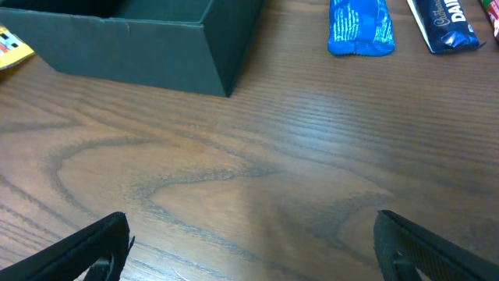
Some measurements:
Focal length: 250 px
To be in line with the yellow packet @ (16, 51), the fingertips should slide 27 centimeters left.
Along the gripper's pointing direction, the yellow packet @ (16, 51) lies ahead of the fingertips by 24 centimeters.
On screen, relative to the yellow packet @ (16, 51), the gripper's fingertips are lower.
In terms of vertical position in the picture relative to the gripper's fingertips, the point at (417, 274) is further down.
